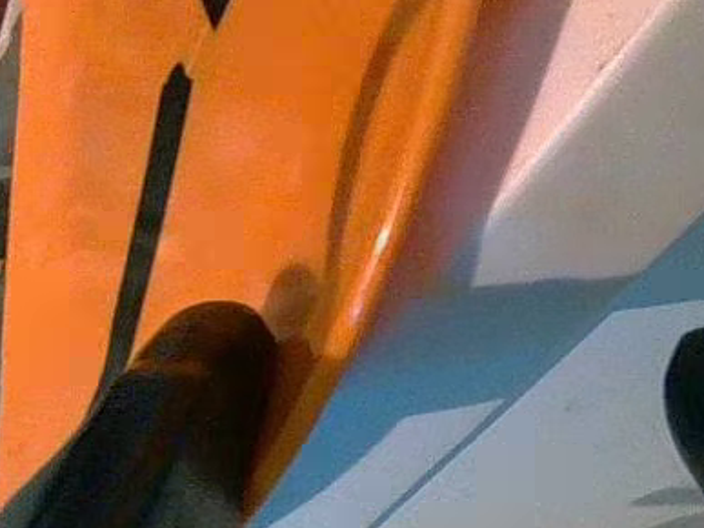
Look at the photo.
<question>If I'm looking through this camera, how far away is point (355, 326)? Measure in cm.</question>
<answer>9.1</answer>
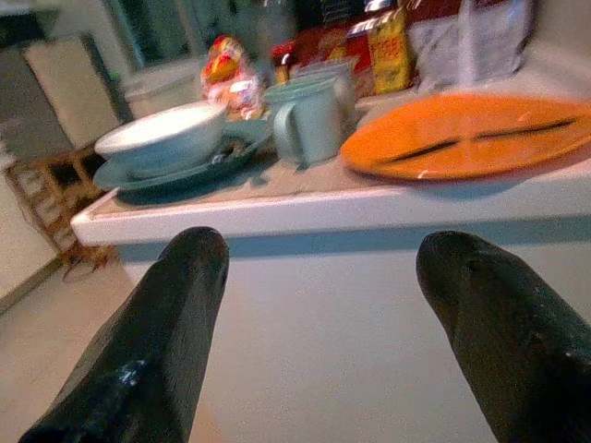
<question>If I'm looking through this camera, how far away is point (375, 242)? Measure in cm.</question>
<answer>36.4</answer>
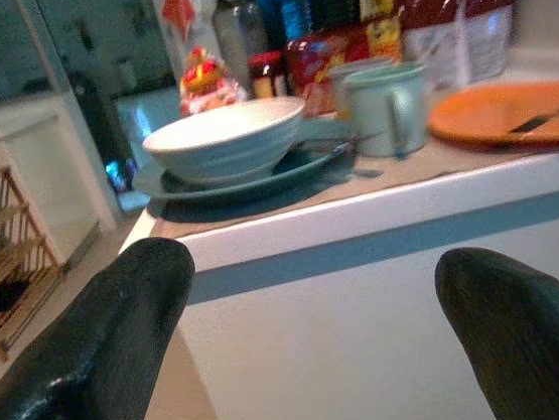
<question>If I'm looking through this camera, how far away is point (341, 139)? Measure in cm.</question>
<answer>40.8</answer>
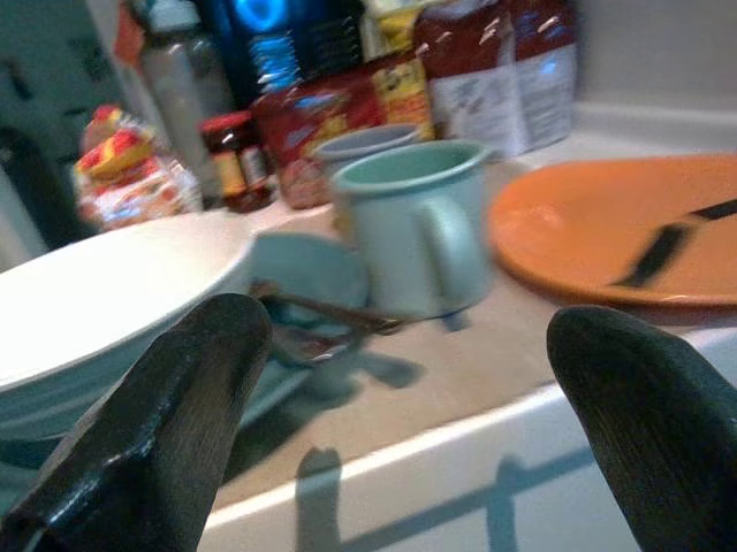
<question>If I'm looking through this camera, how far away is point (7, 465)? Measure in cm.</question>
<answer>17.5</answer>
